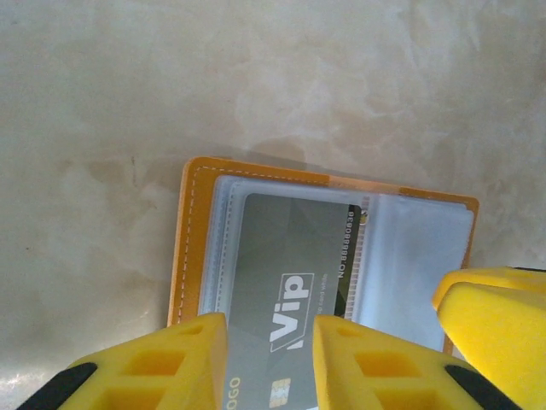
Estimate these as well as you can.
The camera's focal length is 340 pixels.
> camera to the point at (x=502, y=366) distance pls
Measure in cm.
Around 9.0 cm.
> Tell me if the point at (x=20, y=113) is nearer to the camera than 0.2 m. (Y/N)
Y
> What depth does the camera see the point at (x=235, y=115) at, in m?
0.116 m, roughly.
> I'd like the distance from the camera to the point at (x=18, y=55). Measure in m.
Estimated at 0.086 m.
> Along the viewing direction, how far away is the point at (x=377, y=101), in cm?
Estimated at 14.7 cm.
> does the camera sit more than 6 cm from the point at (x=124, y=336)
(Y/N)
Y
